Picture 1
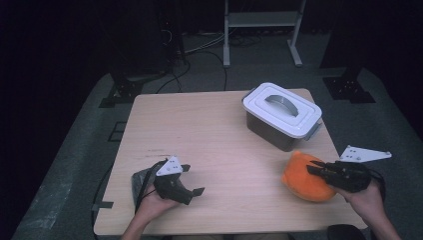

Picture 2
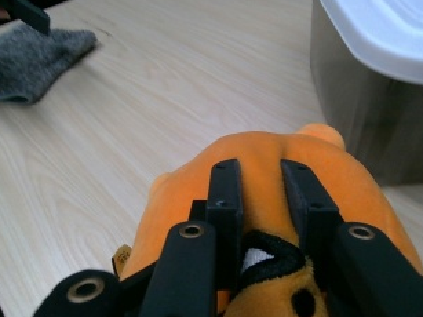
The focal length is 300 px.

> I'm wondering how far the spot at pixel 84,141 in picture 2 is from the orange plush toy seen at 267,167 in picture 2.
26.8 centimeters
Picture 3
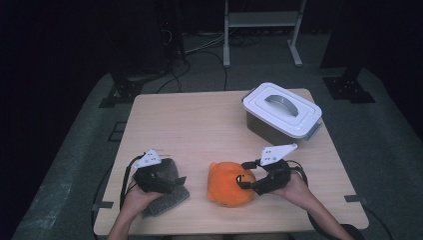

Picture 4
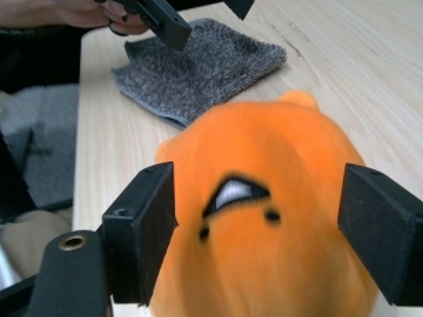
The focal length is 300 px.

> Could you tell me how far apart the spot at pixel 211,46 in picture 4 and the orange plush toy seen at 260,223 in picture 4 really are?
29.2 centimeters
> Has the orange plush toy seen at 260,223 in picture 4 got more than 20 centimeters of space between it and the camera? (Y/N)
N
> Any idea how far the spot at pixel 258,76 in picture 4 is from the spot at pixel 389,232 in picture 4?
27.1 centimeters
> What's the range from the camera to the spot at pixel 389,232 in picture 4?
7.2 centimeters
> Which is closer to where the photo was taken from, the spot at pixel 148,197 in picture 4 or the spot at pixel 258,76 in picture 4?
The spot at pixel 148,197 in picture 4
